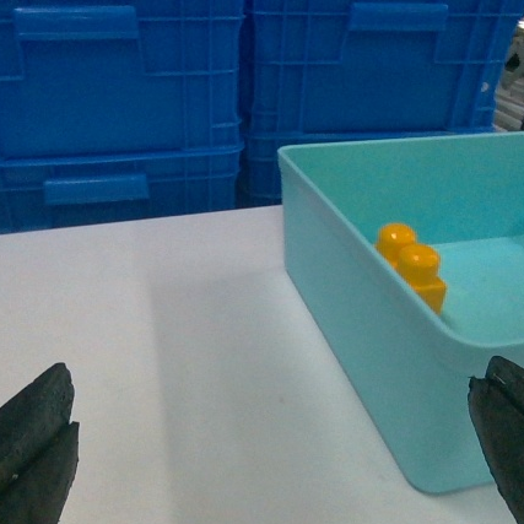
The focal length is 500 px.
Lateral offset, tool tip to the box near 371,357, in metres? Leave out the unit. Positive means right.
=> 0.063
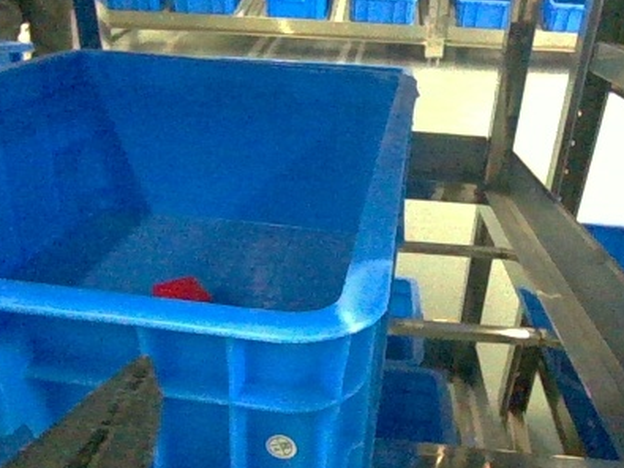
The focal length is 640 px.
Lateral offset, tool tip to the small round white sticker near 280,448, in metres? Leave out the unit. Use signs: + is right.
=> -0.030
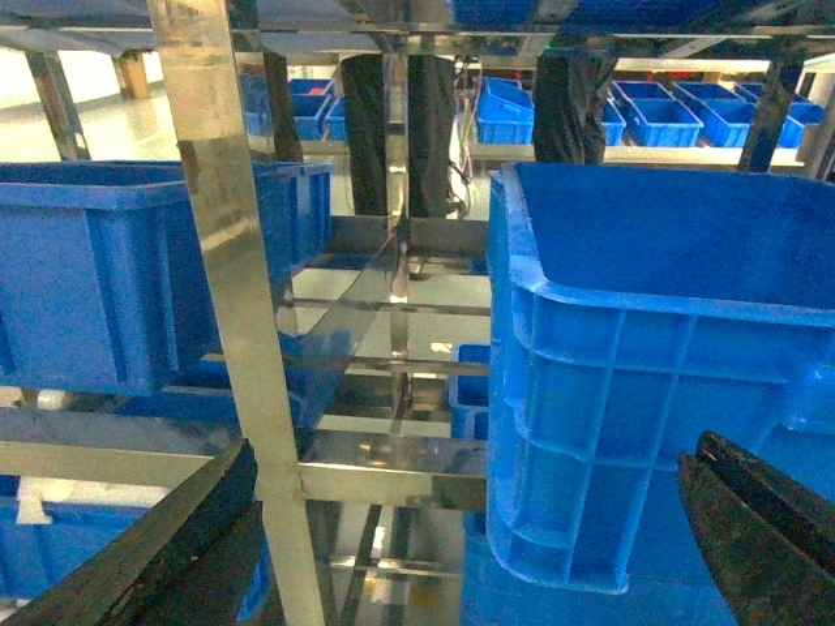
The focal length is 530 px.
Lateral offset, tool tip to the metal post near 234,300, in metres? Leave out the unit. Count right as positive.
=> -0.127
